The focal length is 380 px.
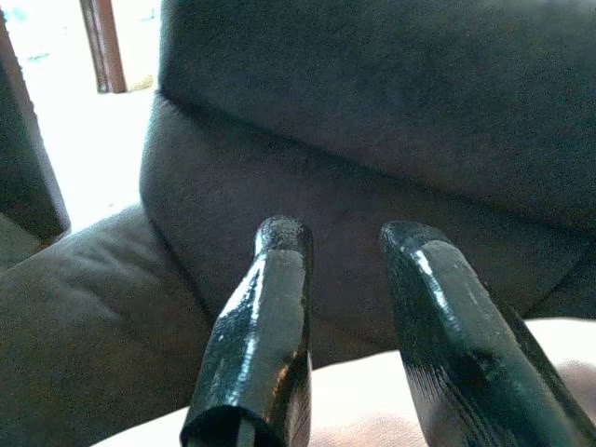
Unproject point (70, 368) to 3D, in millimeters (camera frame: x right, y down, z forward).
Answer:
(-239, 161, 395)

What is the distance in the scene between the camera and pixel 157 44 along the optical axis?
1.510ft

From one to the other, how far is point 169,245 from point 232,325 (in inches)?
19.13

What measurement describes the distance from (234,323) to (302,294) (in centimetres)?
1.2

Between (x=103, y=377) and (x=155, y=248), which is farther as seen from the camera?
(x=155, y=248)

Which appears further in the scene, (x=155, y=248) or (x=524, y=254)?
(x=155, y=248)

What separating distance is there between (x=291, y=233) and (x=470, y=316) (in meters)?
0.039

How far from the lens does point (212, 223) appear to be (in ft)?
1.545

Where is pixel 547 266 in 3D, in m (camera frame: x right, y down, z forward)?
(0.255, 0.052, 0.382)

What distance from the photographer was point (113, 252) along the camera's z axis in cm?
51.0

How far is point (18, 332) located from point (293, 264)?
1.484 ft

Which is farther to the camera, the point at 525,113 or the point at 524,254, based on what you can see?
the point at 524,254

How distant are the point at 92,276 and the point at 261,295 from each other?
486 millimetres

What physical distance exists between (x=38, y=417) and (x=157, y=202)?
0.263 meters

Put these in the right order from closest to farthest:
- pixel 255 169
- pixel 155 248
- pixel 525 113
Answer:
1. pixel 525 113
2. pixel 255 169
3. pixel 155 248

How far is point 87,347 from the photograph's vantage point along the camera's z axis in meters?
0.414

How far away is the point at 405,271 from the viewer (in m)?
0.078

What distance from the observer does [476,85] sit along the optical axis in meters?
0.330

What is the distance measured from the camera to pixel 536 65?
0.315 meters

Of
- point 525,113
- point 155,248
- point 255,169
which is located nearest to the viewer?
point 525,113

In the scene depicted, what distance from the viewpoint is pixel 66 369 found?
1.287 ft

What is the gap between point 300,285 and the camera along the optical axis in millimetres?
65

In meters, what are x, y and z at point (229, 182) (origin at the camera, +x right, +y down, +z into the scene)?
(-0.082, -0.041, 0.459)
